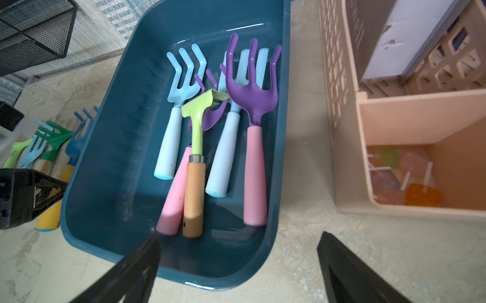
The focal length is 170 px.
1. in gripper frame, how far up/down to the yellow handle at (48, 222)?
5.2 in down
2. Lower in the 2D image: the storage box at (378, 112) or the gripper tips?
The gripper tips
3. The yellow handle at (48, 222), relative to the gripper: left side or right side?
Left
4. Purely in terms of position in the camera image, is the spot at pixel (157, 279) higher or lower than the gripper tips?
Lower
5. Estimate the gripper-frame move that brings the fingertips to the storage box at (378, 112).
3.8 in right / 2.2 in up / 2.3 in forward
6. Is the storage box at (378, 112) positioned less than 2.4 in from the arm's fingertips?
Nope
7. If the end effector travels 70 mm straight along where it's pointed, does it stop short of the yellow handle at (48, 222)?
Yep
